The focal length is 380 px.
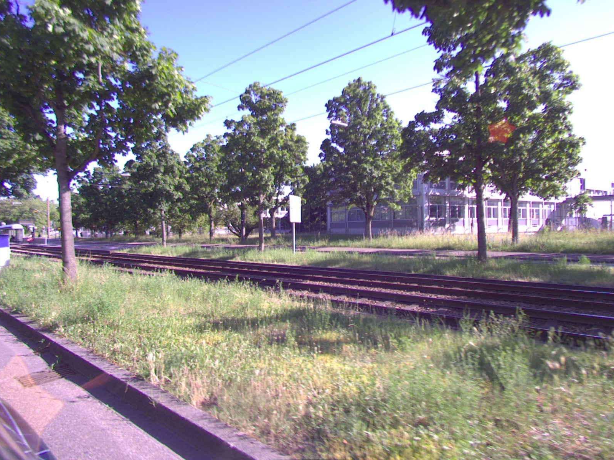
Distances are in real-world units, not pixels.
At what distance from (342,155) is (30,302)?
2994cm

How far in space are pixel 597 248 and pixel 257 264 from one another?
18.2 metres

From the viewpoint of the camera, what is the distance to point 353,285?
11.8 meters

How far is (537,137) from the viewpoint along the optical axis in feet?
38.4

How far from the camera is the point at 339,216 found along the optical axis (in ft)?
173

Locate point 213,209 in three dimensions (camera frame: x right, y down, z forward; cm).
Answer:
(-1297, -278, 5325)

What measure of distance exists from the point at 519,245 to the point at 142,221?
57.8 meters

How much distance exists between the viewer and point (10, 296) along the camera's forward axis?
7.78 metres

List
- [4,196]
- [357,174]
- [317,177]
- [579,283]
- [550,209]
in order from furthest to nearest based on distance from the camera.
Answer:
[550,209], [317,177], [357,174], [4,196], [579,283]

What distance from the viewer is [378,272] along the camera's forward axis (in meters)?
13.9

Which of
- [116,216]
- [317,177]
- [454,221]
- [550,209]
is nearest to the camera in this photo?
[317,177]

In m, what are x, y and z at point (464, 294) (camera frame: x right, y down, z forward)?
(3.94, 1.58, 9.49)

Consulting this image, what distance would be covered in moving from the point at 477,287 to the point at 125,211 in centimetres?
6747

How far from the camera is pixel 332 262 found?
54.8 feet

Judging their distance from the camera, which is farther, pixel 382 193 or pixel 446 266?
pixel 382 193

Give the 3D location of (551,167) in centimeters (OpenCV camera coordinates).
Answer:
(1507, -373, 2331)

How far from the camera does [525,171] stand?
2335 cm

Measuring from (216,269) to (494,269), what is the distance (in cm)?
1102

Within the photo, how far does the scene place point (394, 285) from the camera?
10.9 meters

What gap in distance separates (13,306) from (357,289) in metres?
7.28

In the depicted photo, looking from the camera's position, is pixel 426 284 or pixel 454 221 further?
pixel 454 221

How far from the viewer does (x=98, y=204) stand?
73371mm

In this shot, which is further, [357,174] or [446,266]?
[357,174]
